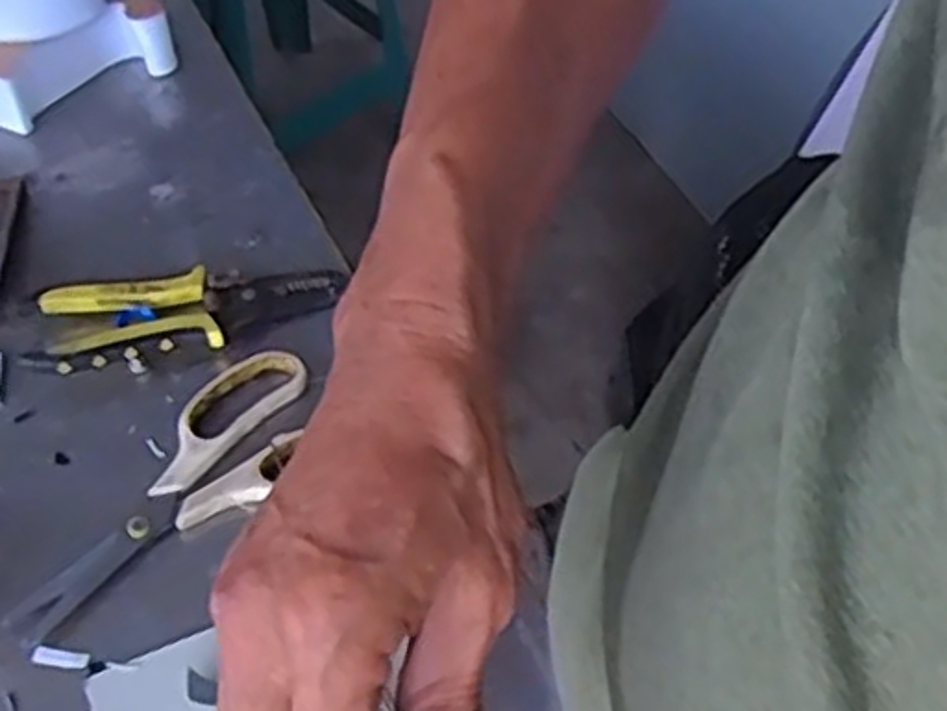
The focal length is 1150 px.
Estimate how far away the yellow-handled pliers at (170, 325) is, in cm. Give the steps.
Edges: (20, 358), (347, 284)
Physical size parallel to the image plane: about 18.0 cm
Size in the image = sqrt((347 - 20)^2 + (358 - 284)^2) = 335 px
Distance = focal length * physical size / size in the image = 1150 * 18.0 / 335 = 61.8 cm
